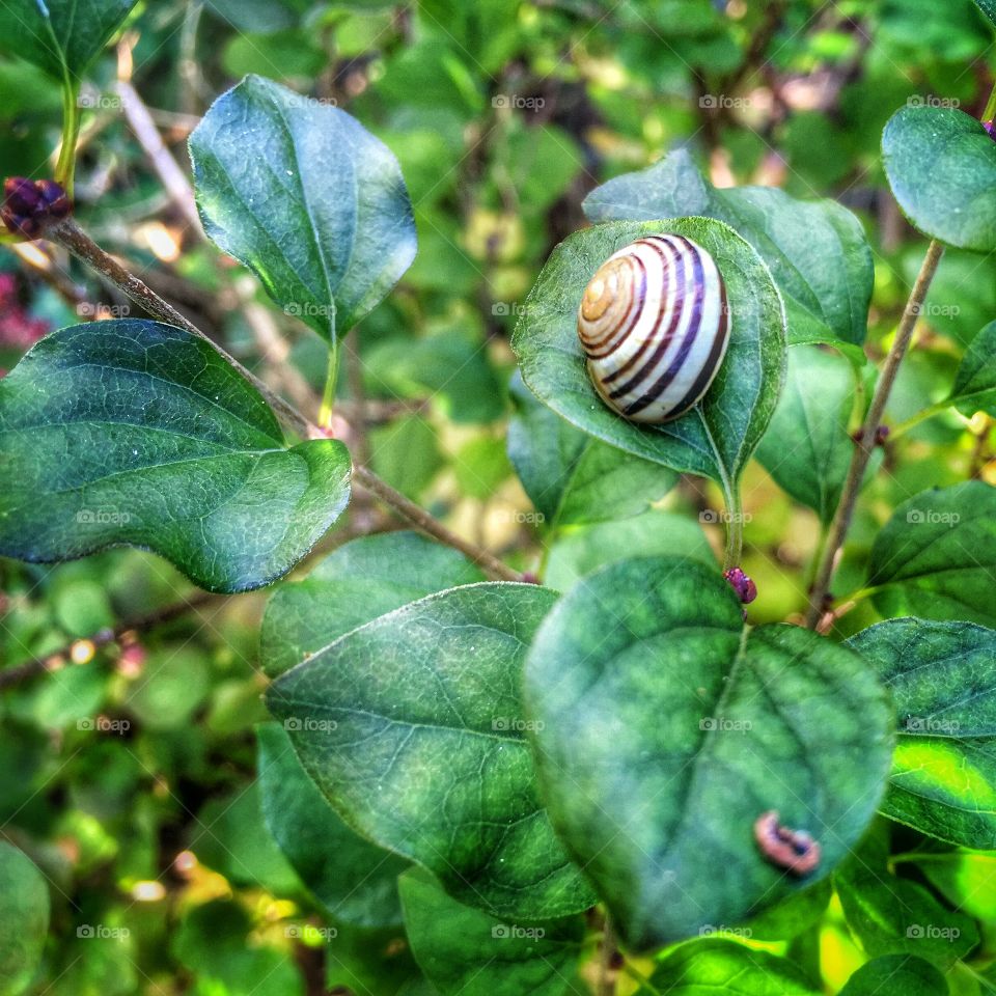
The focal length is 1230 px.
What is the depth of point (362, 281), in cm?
15.5
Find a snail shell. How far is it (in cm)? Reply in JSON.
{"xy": [655, 327], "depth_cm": 13.9}
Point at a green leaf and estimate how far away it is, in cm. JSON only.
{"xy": [696, 744], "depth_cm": 11.0}
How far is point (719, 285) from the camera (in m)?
0.135
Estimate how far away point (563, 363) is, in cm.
13.9
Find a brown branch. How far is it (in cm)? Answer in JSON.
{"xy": [868, 436], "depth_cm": 15.6}
